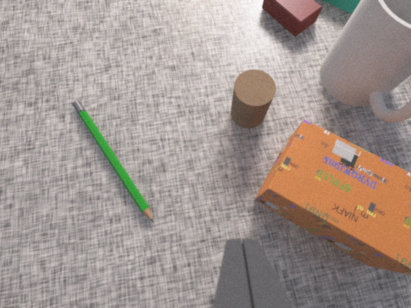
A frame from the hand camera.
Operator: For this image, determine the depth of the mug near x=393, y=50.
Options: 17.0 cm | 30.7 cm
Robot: 17.0 cm
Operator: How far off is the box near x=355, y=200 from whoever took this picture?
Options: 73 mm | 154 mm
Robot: 154 mm
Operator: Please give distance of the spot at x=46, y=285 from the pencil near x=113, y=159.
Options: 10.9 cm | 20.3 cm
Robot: 10.9 cm
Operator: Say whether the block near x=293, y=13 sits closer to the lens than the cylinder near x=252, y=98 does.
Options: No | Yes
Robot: No
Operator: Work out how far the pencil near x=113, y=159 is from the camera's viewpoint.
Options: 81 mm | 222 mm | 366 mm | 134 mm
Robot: 222 mm
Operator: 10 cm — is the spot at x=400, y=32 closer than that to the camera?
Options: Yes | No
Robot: No
